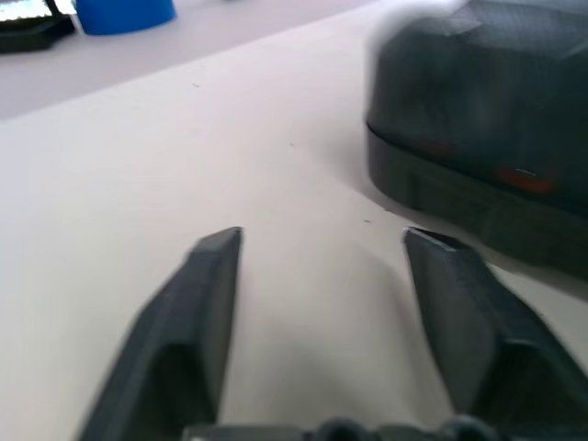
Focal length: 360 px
**depth from camera for the point at x=442, y=372
Answer in mm. Roughly is fine.**
About 82 millimetres

**What distance separates the point at x=464, y=15 from the camera? Answer in mm. Roughly is fine.**
About 113 millimetres

**From this vantage point, how far off is the point at x=443, y=195? Answer in mm. Roughly is fine.**
About 129 millimetres

**Range to the point at x=450, y=209? Answer in mm. Roughly is fine.**
About 130 millimetres

